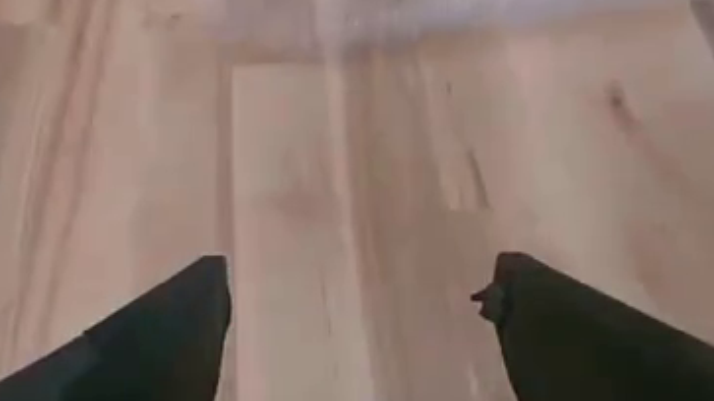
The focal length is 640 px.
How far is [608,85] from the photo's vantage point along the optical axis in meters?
0.296

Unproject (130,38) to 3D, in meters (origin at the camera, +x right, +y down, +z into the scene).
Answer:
(-0.111, -0.080, 0.300)

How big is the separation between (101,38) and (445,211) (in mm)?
185

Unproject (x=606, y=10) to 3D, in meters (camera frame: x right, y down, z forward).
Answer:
(0.120, -0.092, 0.314)

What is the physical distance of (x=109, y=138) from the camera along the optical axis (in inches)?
10.82

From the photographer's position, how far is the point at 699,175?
0.908 feet

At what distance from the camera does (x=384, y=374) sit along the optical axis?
23.7 centimetres

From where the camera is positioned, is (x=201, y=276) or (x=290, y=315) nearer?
(x=201, y=276)

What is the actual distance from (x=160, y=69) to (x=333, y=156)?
95mm

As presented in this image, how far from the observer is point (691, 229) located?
26.6 centimetres

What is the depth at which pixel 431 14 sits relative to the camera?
12.23 inches

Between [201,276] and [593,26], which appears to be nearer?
[201,276]

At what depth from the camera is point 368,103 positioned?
0.287m

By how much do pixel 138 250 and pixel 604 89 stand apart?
215 mm

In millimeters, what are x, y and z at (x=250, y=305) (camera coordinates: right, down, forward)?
(-42, 40, 246)

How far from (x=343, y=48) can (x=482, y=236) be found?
0.111 meters

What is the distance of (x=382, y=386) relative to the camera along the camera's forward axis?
0.235 meters

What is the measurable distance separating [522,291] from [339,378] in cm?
15.1

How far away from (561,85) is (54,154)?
0.230 m

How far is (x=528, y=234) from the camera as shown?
0.862 ft

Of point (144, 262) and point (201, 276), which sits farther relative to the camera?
point (144, 262)
